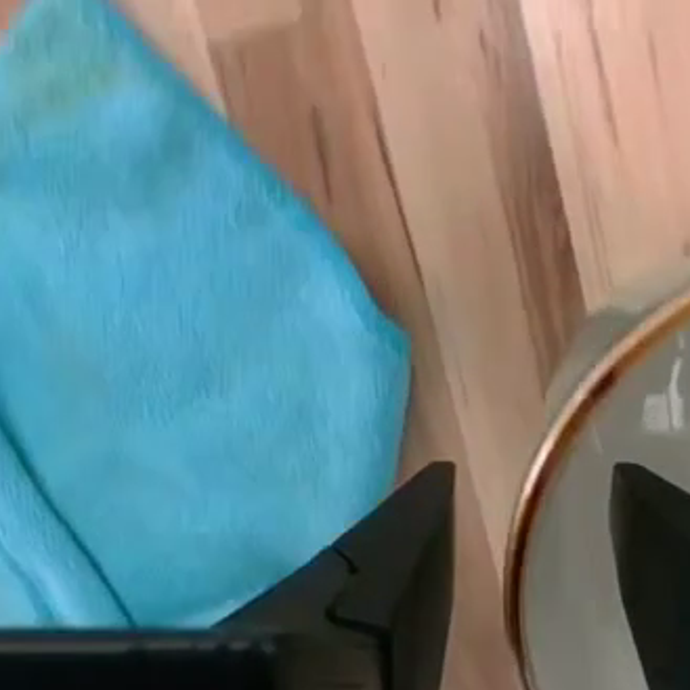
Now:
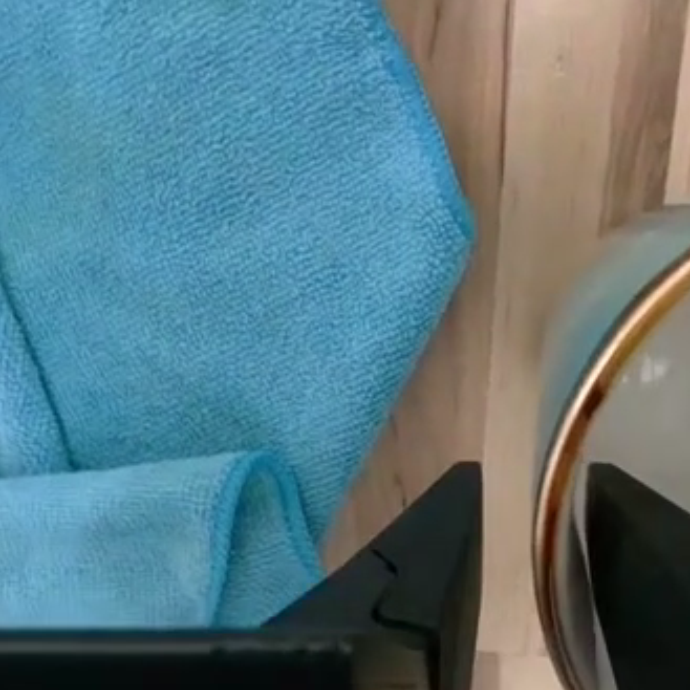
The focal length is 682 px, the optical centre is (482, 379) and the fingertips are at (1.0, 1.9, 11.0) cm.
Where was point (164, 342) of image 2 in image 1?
[184, 511]
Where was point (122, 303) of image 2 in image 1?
[142, 487]
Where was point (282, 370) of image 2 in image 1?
[285, 510]
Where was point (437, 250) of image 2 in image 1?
[379, 371]
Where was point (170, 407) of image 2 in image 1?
[205, 565]
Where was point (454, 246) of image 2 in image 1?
[391, 363]
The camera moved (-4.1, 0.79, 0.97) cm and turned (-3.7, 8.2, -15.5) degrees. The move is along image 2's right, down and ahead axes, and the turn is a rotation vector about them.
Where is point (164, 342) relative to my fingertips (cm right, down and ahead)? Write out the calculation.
Same point in image 1: (184, 511)
Lens distortion: small
Without the rotation = (184, 511) rotated by (3.7, -8.2, 15.5) degrees = (42, 371)
Parallax in x = 42 - 164 = -122 px
Pixels from centre = 42 - 482 = -440 px
Depth = (focal length * move right - pixels from centre * move ahead) / parallax = (682 * (-4.1) - (-440) * 0.97) / (-122) = (-2796.2 - (-426.8)) / (-122) = -2369.4 / (-122) = 19.4 cm
Right of the camera = (x - centre x) * depth / focal length = (164 - 482) * 19.4 / 682 = -9.0 cm
Down from the camera = (y - centre y) * depth / focal length = (342 - 379) * 19.4 / 682 = -1.1 cm
Offset = (right, down, depth) - fingertips = (-9.0, -1.1, 19.4) - (1.0, 1.9, 11.0) = (-10.0, -3.0, 8.4) cm
If I closed now, would that point be between the fingertips? no
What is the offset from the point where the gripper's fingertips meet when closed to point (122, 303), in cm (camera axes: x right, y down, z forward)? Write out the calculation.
Same point in image 1: (142, 487)
Lens distortion: small
Without the rotation = (142, 487) rotated by (3.7, -8.2, 15.5) degrees = (0, 334)
Parallax in x = 0 - 122 = -122 px
Pixels from centre = 0 - 482 = -482 px
Depth = (focal length * move right - pixels from centre * move ahead) / parallax = (682 * (-4.1) - (-482) * 0.97) / (-122) = (-2796.2 - (-467.54)) / (-122) = -2328.66 / (-122) = 19.1 cm
Right of the camera = (x - centre x) * depth / focal length = (122 - 482) * 19.1 / 682 = -10.1 cm
Down from the camera = (y - centre y) * depth / focal length = (303 - 379) * 19.1 / 682 = -2.1 cm
Offset = (right, down, depth) - fingertips = (-10.1, -2.1, 19.1) - (1.0, 1.9, 11.0) = (-11.1, -4.0, 8.1) cm
If I closed now, would that point be between the fingertips? no
